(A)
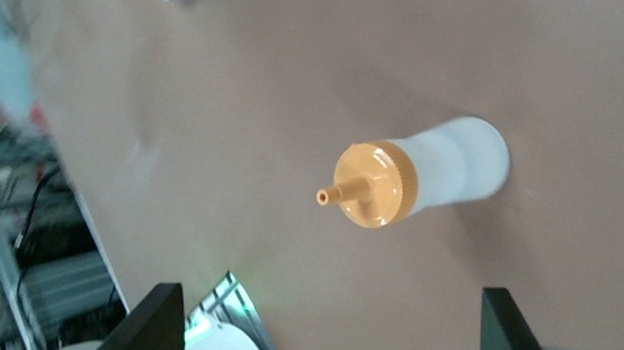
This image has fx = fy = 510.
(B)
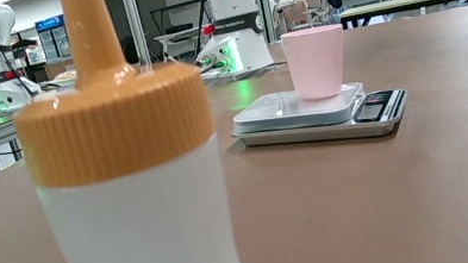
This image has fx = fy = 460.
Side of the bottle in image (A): right.
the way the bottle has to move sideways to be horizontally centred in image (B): right.
